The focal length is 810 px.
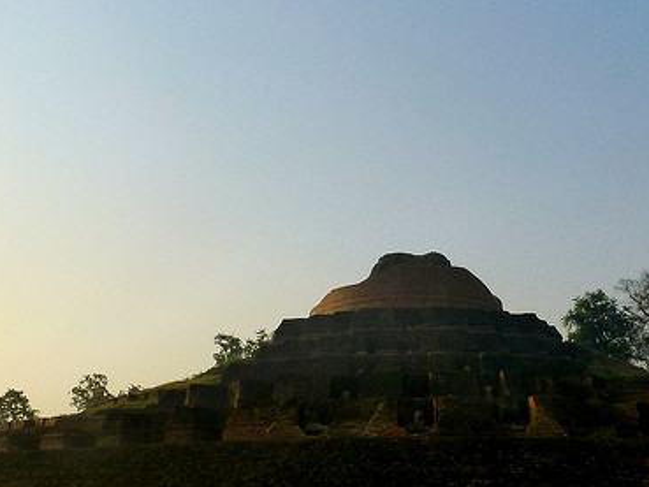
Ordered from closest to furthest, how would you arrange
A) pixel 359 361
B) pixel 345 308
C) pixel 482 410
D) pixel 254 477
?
pixel 254 477
pixel 482 410
pixel 359 361
pixel 345 308

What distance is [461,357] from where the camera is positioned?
36061 millimetres

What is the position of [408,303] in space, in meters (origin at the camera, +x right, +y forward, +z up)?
(4.65, 44.24, -3.34)

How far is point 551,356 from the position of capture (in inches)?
1544

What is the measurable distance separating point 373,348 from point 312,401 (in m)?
11.0

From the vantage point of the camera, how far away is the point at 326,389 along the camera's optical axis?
3158 centimetres

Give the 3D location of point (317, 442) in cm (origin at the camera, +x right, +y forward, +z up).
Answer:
(-19, 2411, -594)

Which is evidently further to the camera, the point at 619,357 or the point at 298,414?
the point at 619,357

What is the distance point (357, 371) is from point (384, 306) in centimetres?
930

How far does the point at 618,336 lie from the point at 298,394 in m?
26.1

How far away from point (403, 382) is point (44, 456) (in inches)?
515

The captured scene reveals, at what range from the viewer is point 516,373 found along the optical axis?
107ft

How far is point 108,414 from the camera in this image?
3131 centimetres

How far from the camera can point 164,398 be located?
3617 cm

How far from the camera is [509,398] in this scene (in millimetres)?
29549

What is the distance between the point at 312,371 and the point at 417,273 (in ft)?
40.4

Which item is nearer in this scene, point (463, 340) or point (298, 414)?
point (298, 414)

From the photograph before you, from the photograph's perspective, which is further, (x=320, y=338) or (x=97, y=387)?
(x=97, y=387)

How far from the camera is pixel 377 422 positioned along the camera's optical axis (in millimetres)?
25915

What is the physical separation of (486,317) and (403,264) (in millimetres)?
6681

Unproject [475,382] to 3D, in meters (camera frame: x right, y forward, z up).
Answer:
(5.92, 31.43, -5.47)

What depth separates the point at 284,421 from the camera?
26.8m

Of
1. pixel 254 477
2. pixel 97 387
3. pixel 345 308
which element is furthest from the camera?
pixel 97 387
